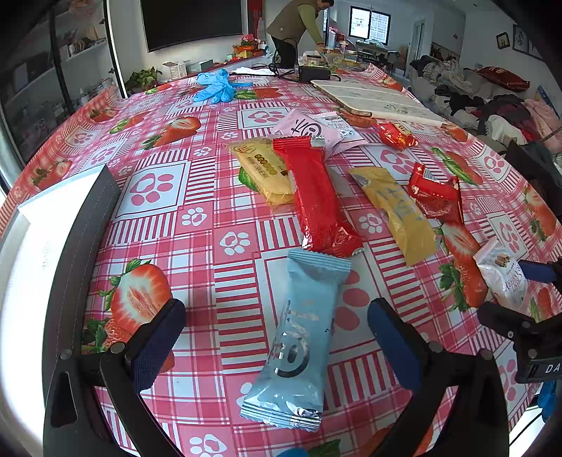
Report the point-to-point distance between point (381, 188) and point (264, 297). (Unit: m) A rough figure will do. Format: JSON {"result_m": 0.12}
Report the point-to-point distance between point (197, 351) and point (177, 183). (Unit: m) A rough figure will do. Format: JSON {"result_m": 0.14}
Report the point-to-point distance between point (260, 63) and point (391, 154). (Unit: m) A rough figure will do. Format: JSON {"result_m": 3.51}
